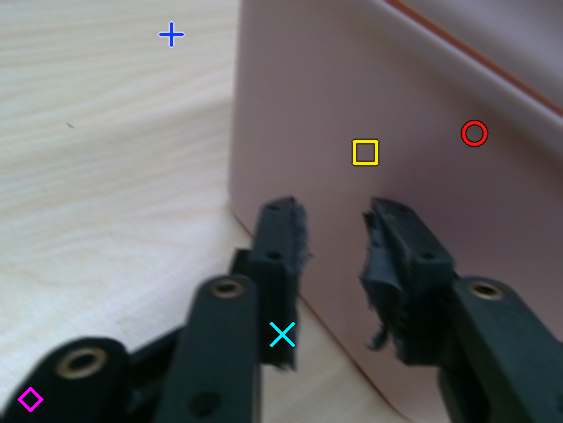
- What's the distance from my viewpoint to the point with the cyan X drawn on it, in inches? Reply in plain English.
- The point with the cyan X drawn on it is at a depth of 3.0 in.
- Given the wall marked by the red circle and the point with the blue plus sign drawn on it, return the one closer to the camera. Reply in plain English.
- Of the wall marked by the red circle and the point with the blue plus sign drawn on it, the shallower in depth is the wall marked by the red circle.
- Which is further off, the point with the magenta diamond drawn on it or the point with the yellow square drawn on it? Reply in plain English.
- Of the pair the point with the magenta diamond drawn on it and the point with the yellow square drawn on it, the one farther out is the point with the yellow square drawn on it.
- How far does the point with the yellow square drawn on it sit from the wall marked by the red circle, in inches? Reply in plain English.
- The 3D distance between the wall marked by the red circle and the point with the yellow square drawn on it comes to 1.1 in.
